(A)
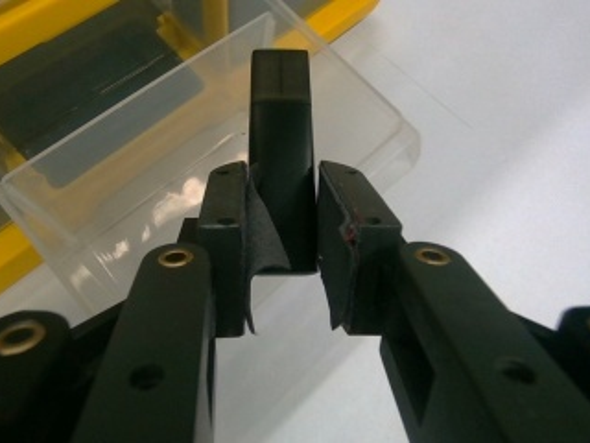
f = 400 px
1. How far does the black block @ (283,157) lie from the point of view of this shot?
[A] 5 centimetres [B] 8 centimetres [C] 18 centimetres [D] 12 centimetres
[D]
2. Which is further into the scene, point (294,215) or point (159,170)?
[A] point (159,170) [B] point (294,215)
[A]
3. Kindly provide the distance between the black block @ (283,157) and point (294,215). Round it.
2 centimetres
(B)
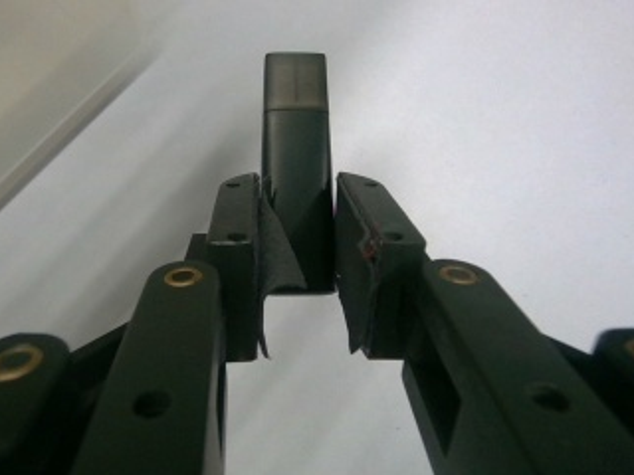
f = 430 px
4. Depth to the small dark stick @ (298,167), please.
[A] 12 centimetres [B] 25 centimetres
[A]
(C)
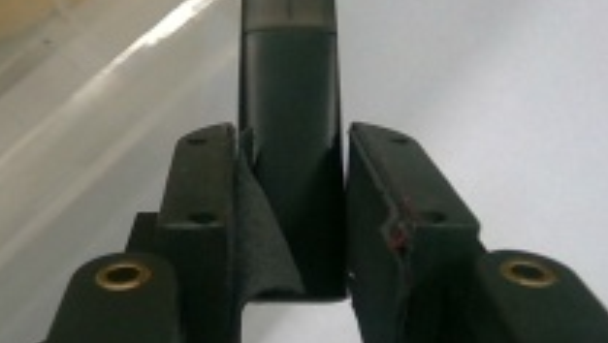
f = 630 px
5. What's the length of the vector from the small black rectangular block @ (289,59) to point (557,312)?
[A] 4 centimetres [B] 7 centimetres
[B]
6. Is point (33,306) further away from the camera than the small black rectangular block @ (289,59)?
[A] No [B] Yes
[B]
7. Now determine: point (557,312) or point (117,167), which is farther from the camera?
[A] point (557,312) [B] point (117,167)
[B]
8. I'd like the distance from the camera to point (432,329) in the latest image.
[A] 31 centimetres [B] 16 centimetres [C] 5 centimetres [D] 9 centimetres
[D]
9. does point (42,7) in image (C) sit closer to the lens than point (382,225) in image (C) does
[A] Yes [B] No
[B]
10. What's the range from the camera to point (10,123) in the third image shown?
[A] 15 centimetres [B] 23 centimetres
[B]
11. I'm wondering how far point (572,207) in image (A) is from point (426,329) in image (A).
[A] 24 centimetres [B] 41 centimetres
[A]
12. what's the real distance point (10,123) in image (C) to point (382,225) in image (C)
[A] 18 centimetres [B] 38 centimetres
[A]
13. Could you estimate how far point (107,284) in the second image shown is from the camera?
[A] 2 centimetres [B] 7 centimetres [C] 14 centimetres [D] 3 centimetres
[C]
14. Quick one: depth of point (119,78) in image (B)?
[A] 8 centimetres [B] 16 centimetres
[B]
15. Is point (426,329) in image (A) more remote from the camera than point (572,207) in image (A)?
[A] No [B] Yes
[A]
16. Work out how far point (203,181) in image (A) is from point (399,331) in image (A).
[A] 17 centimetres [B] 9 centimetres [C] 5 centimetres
[A]
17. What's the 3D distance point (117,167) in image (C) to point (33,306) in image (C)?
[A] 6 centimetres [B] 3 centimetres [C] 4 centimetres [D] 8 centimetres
[A]
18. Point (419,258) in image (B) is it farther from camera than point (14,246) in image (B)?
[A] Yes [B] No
[B]
